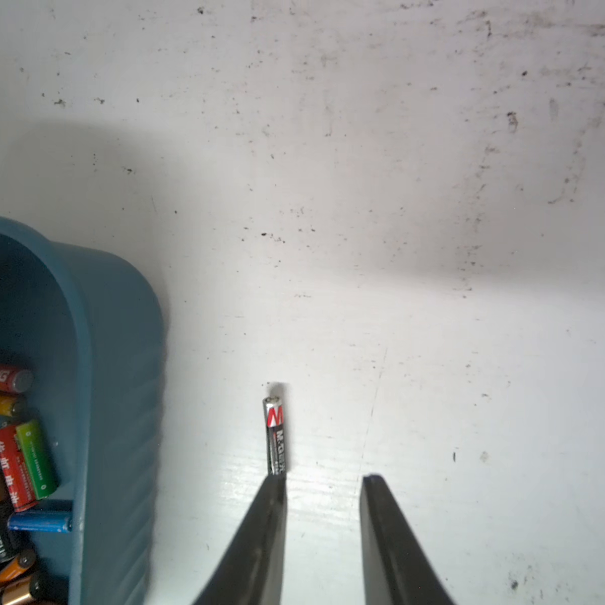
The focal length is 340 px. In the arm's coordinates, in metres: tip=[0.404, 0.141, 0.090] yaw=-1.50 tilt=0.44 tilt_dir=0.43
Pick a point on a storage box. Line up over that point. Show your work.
Storage box: pixel (113, 366)
Spot straight below the gripper: (341, 396)
Gap right in the image ~ -0.091 m
Gap up in the image ~ 0.022 m
Image right, in the arm's axes = (cos(yaw), sin(yaw)) = (cos(-1.50), sin(-1.50)) = (0.071, -0.997)
Image up, in the arm's axes = (-sin(yaw), cos(yaw)) = (0.997, 0.071)
Move = gap right * image right + gap up * image up = -0.091 * (0.071, -0.997) + 0.022 * (0.997, 0.071) = (0.015, 0.092) m
New position = tip + move = (0.404, 0.141) + (0.015, 0.092) = (0.419, 0.233) m
Length of the move = sqrt(0.015**2 + 0.092**2) = 0.093 m
Lined up before moving (within 0.02 m)? 0.093 >= 0.02, so no
